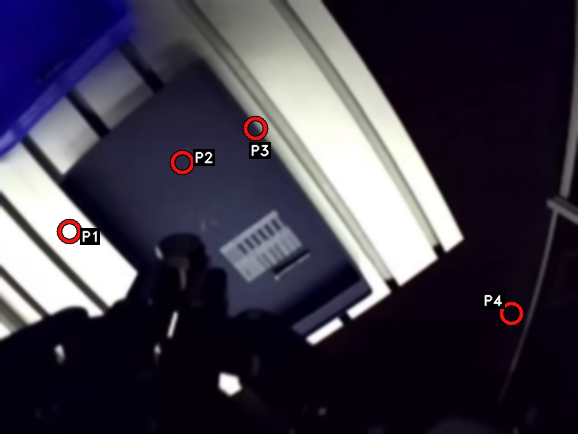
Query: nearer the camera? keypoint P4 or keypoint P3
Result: keypoint P3
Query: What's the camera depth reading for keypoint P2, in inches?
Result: about 11.6in
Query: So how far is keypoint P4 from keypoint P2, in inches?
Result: about 69.5in
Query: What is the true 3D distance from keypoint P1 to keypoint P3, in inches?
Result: about 6.3in
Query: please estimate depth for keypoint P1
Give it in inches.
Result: about 12.0in
